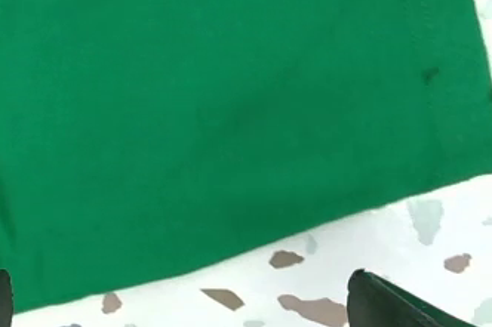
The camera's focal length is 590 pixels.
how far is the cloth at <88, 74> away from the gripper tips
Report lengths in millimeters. 115
